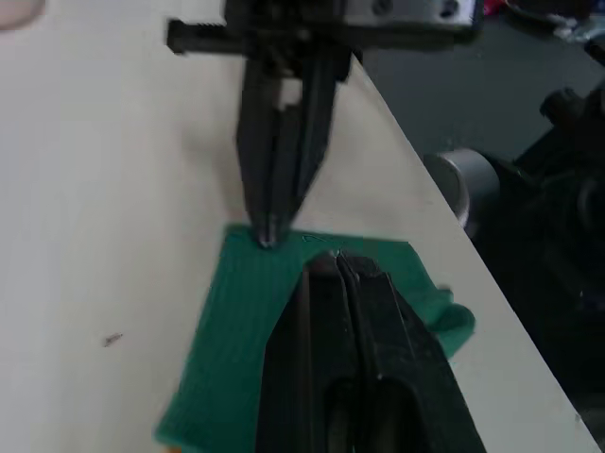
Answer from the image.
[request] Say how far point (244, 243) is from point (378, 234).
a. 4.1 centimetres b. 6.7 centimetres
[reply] b
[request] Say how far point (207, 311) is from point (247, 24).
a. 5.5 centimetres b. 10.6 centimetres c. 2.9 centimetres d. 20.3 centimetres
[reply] b
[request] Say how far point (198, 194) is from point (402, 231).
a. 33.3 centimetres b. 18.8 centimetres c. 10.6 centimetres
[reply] c
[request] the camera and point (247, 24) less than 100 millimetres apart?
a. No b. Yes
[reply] a
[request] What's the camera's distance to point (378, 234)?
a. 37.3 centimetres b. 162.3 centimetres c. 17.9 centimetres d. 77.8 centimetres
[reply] c
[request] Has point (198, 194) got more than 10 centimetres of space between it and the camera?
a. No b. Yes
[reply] b
